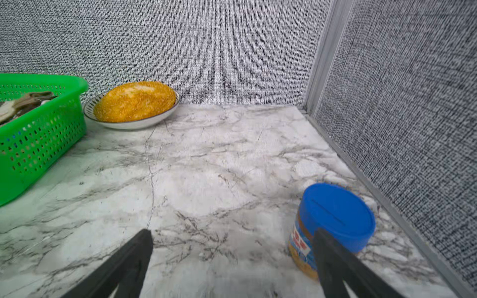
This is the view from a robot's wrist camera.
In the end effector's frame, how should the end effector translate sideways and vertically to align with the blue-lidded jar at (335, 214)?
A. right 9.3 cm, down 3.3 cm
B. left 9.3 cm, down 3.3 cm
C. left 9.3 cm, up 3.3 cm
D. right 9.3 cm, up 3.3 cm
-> A.
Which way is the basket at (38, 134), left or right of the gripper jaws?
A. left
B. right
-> A.
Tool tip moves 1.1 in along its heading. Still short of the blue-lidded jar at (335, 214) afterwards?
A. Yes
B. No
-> A.
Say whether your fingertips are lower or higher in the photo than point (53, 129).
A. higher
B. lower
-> B.
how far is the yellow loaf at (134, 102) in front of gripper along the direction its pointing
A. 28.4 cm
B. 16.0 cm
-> A.
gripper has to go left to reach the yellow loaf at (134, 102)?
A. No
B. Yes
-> B.
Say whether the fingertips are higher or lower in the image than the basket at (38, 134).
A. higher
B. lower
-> B.
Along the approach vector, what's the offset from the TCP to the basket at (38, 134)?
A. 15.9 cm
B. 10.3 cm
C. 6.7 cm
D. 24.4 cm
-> A.
